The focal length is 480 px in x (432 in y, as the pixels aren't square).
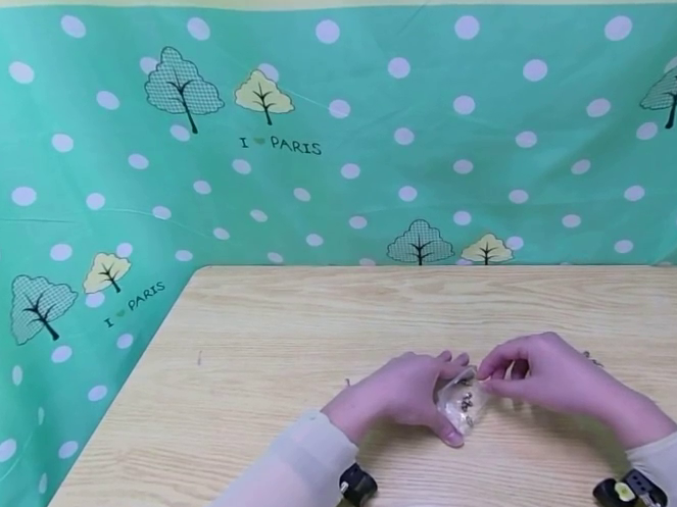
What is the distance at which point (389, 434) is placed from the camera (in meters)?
0.561

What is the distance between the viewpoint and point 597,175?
621 mm

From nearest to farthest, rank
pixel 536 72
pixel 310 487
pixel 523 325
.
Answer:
pixel 310 487 < pixel 536 72 < pixel 523 325

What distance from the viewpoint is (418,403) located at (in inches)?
19.90

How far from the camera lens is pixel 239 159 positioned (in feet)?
2.188

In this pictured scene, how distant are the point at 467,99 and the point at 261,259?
446mm

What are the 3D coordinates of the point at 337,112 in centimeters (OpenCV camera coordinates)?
(-0.1, -19.8, 58.7)

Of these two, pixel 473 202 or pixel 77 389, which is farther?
pixel 77 389

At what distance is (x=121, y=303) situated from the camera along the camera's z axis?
0.785m

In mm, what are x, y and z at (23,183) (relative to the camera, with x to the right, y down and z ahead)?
(-395, -98, 616)

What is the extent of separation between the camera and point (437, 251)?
0.750 m

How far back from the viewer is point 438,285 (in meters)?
0.730

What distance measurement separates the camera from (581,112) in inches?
21.54

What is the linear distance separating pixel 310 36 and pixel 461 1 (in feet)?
0.559

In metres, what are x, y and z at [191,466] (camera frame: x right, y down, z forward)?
(-0.164, 0.264, 0.574)

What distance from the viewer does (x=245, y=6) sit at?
503 mm

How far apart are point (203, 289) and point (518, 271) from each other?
0.504 meters

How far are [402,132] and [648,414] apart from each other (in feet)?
1.406

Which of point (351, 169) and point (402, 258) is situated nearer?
point (351, 169)

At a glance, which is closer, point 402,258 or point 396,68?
point 396,68

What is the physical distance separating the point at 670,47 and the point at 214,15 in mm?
511

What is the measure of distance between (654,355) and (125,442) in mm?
649

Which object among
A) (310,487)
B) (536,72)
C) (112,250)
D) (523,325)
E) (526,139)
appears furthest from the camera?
(112,250)
